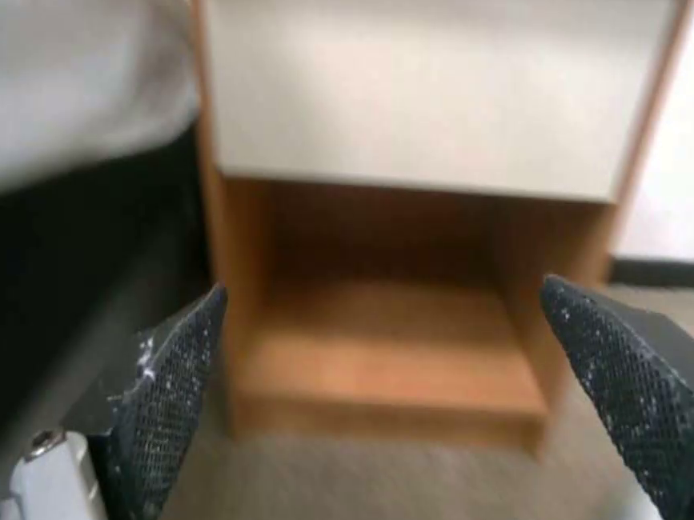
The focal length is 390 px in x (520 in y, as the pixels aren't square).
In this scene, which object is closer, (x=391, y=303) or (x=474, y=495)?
(x=474, y=495)

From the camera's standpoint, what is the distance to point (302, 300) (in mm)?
610

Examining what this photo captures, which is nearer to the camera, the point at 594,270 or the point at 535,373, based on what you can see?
the point at 594,270

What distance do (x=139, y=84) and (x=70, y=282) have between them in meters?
0.14

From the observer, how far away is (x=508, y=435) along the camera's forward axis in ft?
1.69

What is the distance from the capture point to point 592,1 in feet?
0.98

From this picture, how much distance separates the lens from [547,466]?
505mm

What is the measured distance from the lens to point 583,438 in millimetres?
529

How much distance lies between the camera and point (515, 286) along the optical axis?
591 mm

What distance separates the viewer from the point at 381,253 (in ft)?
2.31

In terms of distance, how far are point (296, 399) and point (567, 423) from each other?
0.38m

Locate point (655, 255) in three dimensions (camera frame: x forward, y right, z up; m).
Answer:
(0.725, 0.588, 0.006)

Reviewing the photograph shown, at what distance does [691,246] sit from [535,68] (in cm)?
63.9

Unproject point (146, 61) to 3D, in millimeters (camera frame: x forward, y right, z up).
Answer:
(353, -180, 135)

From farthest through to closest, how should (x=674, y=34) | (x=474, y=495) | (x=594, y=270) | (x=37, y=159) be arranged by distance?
(x=474, y=495), (x=594, y=270), (x=674, y=34), (x=37, y=159)

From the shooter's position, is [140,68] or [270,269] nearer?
[140,68]

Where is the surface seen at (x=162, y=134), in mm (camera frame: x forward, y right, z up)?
(365, -172, 88)

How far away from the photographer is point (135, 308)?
448 millimetres

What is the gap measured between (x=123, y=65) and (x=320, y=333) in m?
0.35

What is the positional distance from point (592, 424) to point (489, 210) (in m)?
0.30

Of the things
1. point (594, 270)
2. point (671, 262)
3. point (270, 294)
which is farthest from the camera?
point (671, 262)

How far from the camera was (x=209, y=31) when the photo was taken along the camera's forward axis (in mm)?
317

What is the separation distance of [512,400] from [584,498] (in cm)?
12.1
